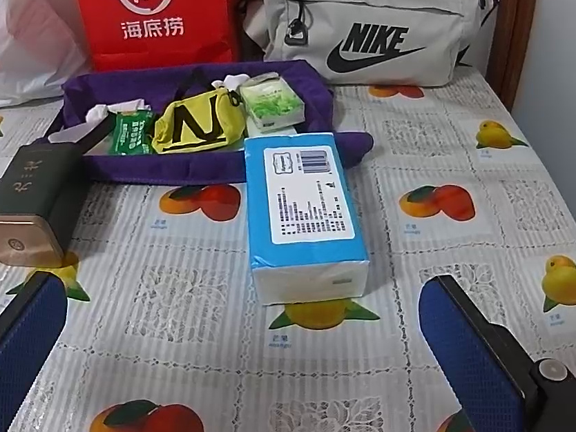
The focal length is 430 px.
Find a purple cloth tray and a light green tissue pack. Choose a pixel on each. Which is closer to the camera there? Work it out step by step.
Purple cloth tray: pixel (325, 94), depth ~ 51.9 cm
Light green tissue pack: pixel (271, 102), depth ~ 46.9 cm
Comparison: 46.9 < 51.9
Answer: light green tissue pack
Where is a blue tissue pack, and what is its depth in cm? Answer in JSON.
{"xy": [304, 214], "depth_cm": 33.2}
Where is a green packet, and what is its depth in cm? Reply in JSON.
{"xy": [132, 133], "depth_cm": 51.3}
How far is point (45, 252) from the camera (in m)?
0.359
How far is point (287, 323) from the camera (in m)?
0.318
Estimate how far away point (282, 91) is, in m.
0.482
